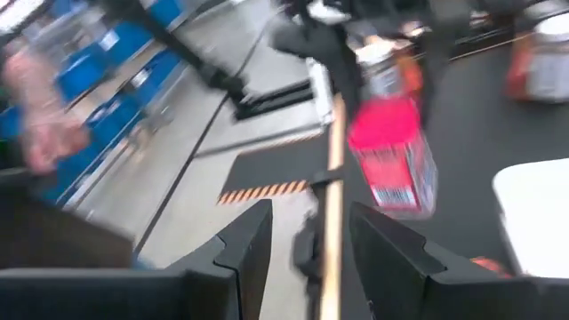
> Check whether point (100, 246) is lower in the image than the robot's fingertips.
Yes.
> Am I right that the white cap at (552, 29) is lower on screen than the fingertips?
No.
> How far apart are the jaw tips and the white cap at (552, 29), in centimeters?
The fingertips are 43.9 cm from the white cap at (552, 29).
